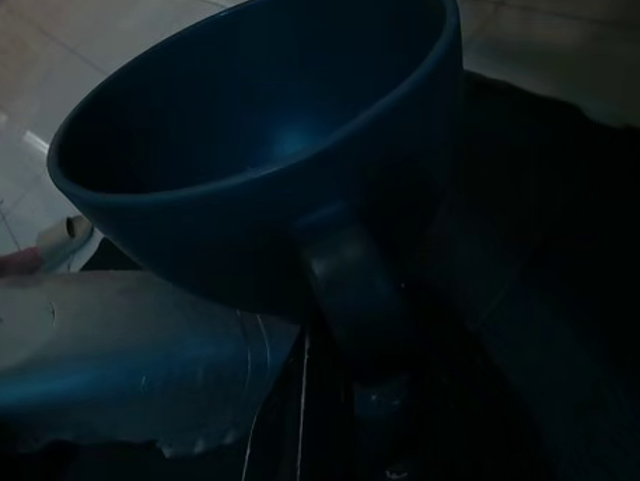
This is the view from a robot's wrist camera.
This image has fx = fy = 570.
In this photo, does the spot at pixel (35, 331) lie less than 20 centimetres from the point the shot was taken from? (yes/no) No
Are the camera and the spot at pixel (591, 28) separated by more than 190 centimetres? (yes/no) No
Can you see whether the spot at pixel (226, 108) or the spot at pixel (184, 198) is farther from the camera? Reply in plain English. I think the spot at pixel (226, 108).
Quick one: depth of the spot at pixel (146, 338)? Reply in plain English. The camera is 27.7 centimetres from the spot at pixel (146, 338).
